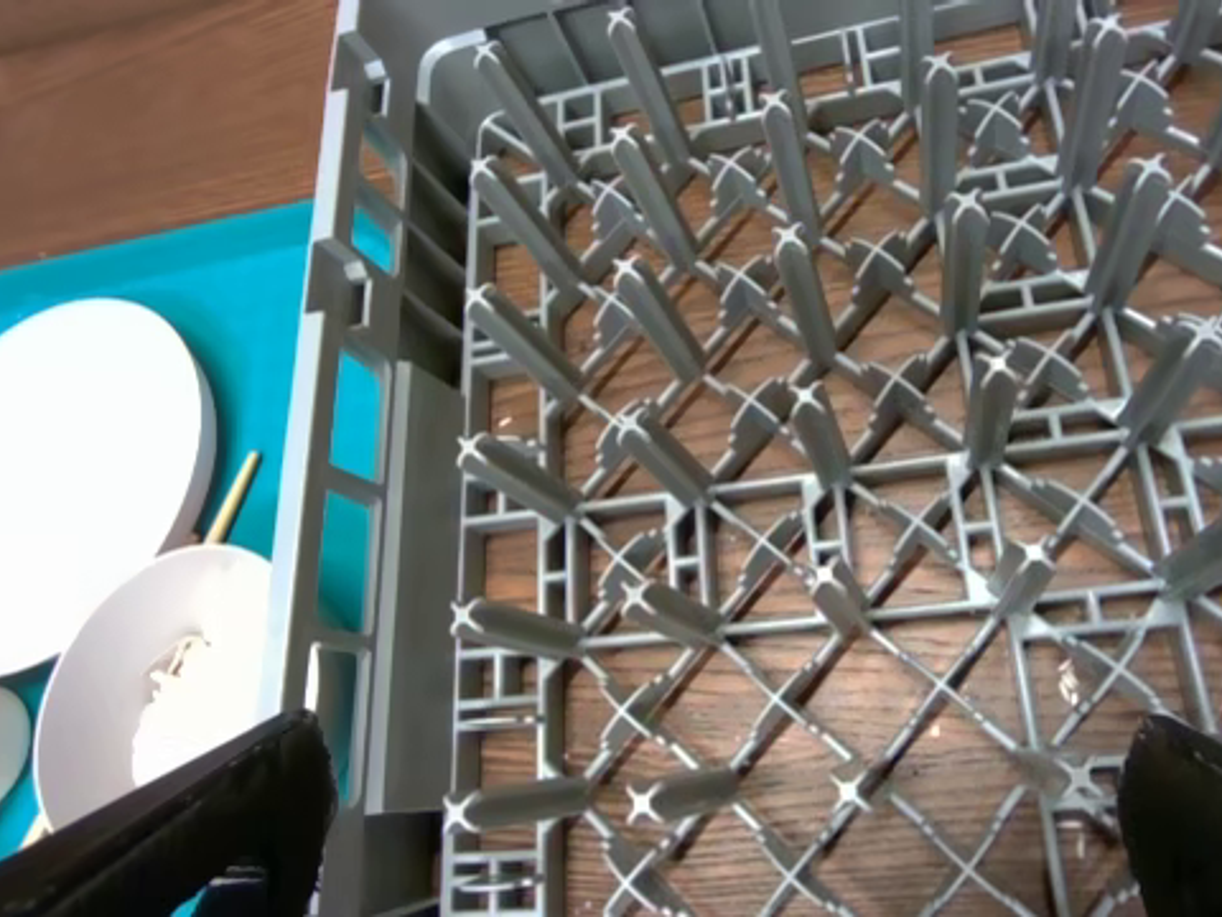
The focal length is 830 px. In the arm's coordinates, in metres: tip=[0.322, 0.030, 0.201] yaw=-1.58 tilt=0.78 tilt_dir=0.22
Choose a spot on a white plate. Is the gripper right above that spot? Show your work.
White plate: at (207, 582)
Going straight down, the gripper lands at: (851, 742)
Error right in the picture ≈ -0.254 m
Error up in the picture ≈ 0.059 m
Picture right, in the arm's axes = (cos(yaw), sin(yaw)) = (cos(-1.58), sin(-1.58)) = (-0.009, -1.000)
Picture up, in the arm's axes = (-sin(yaw), cos(yaw)) = (1.000, -0.009)
Move = error right × picture right + error up × picture up = -0.254 × (-0.009, -1.000) + 0.059 × (1.000, -0.009) = (0.061, 0.253) m
New position = tip + move = (0.322, 0.030) + (0.061, 0.253) = (0.383, 0.283) m
Length of the move = √(0.061² + 0.253²) = 0.260 m
Lined up (within 0.02 m)? 0.260 ≥ 0.02, so no
